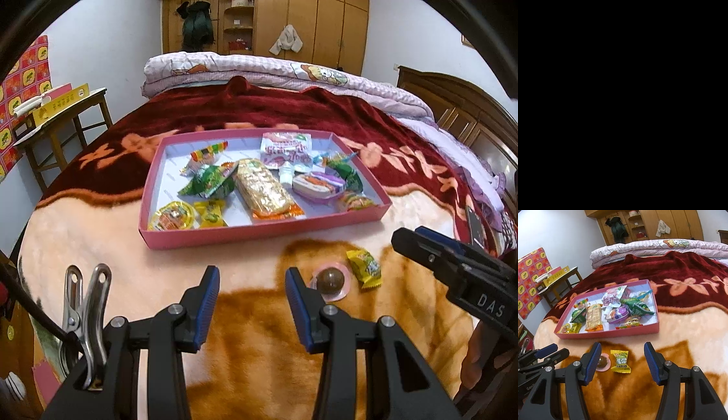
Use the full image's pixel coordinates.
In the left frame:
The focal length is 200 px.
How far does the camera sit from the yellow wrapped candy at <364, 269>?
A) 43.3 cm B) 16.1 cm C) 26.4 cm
B)

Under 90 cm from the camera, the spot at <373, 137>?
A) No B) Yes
B)

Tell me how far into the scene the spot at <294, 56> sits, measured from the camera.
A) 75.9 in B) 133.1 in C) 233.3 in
A)

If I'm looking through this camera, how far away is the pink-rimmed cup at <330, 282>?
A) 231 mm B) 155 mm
B)

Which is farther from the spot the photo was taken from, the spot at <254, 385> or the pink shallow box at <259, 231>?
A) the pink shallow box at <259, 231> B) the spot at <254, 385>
A)

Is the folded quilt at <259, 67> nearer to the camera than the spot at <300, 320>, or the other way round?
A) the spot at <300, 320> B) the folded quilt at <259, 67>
A)

